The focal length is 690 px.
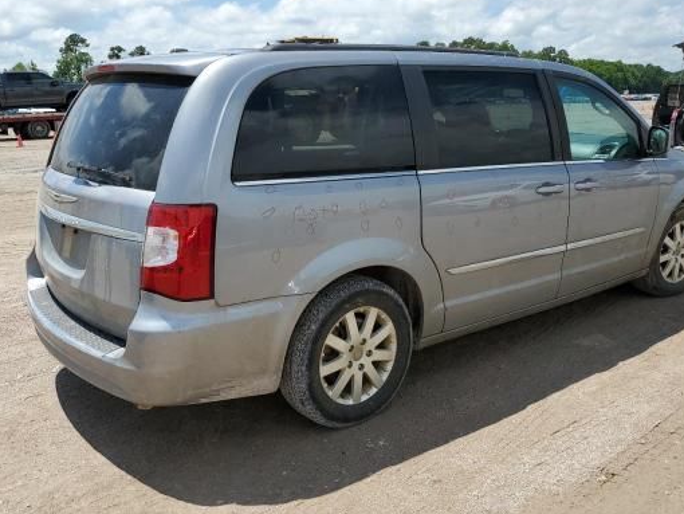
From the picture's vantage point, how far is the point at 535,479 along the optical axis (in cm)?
300

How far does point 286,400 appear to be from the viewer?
3545mm

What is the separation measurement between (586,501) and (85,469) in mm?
2215

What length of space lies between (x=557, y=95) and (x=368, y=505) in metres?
2.84

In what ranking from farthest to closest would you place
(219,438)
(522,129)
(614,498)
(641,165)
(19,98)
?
(19,98)
(641,165)
(522,129)
(219,438)
(614,498)

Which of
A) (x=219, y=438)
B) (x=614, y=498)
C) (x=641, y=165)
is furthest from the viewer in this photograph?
(x=641, y=165)

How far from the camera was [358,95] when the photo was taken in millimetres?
3406

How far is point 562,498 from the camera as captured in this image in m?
2.87

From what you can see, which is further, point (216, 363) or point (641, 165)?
point (641, 165)

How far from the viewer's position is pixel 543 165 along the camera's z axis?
419cm

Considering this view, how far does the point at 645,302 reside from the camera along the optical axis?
5.35 meters

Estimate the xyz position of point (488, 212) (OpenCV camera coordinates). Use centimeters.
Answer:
(83, -25, 384)

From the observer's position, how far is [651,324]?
4897 millimetres

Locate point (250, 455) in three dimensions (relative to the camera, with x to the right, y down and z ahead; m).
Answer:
(-0.43, 0.94, 3.25)

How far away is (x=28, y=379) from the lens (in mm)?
4046

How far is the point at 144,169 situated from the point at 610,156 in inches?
127

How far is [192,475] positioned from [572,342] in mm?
2665

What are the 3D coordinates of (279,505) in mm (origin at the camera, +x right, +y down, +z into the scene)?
(-260, 1036, 2878)

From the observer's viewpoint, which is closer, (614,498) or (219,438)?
(614,498)

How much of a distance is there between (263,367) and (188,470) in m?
0.58

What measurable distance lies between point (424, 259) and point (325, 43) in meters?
1.26

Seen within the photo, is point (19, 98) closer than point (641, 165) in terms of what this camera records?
No

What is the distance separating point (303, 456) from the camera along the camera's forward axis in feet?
10.6
